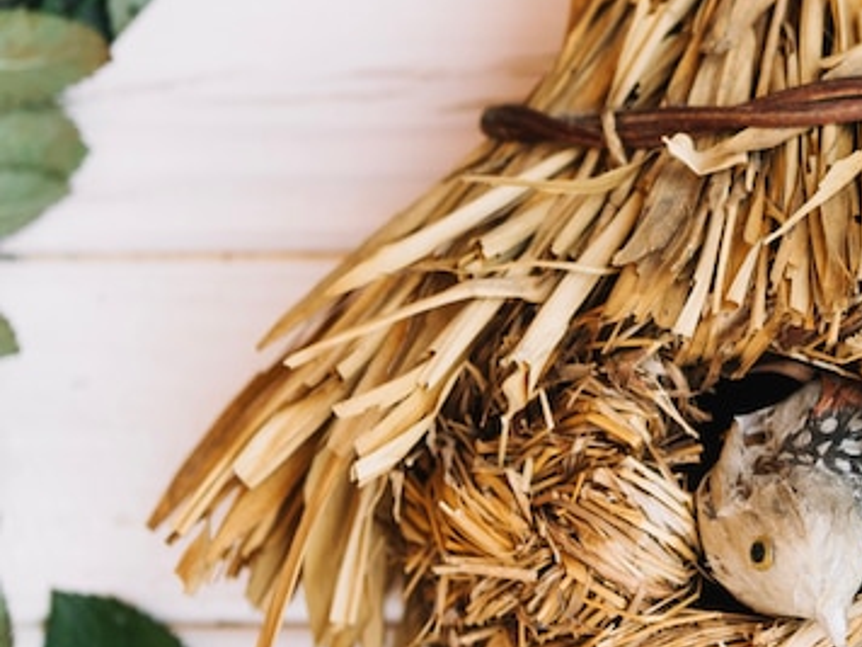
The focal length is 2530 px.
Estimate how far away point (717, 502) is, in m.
0.42
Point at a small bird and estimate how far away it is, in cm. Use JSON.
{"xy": [800, 502], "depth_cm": 41.1}
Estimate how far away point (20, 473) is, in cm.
54.3
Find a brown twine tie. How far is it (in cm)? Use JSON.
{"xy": [834, 107], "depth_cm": 42.2}
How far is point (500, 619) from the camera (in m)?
0.44
